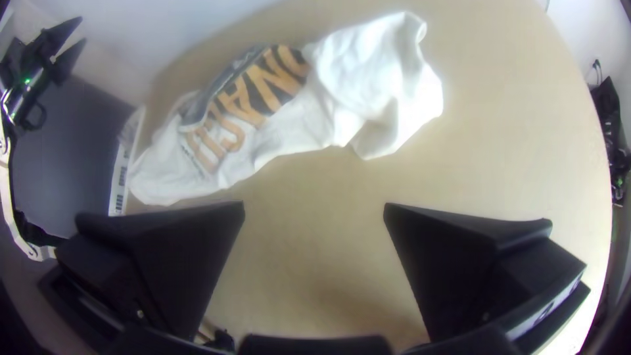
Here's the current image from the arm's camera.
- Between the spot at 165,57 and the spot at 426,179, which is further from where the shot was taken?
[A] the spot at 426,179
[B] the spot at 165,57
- [B]
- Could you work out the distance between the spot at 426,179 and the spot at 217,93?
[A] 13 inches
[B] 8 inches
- [A]
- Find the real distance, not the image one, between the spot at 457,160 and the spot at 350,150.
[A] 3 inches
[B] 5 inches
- [B]
